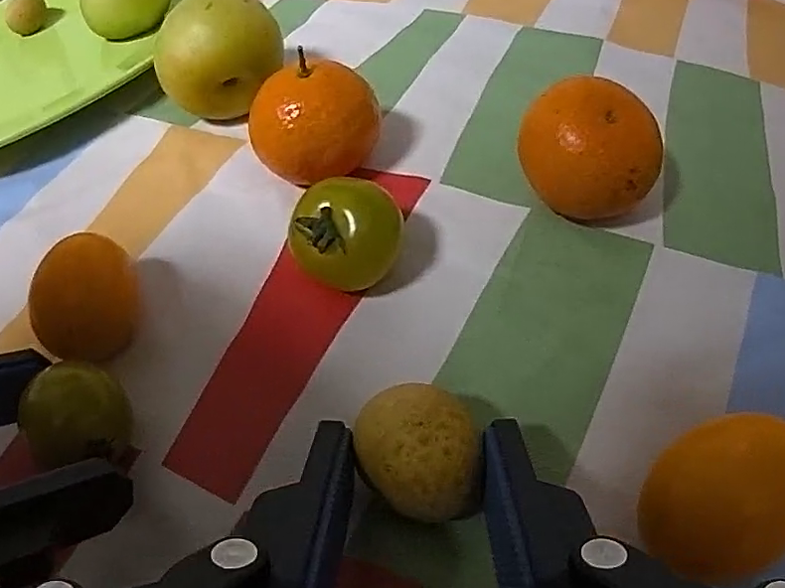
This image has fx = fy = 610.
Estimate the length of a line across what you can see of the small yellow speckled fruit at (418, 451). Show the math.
Physical size ≈ 2.8 cm
Endpoints: (418, 382), (418, 522)
Size in pixels = 522 - 382 = 140 px
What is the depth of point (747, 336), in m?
0.144
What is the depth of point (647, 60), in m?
0.235
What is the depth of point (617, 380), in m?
0.139
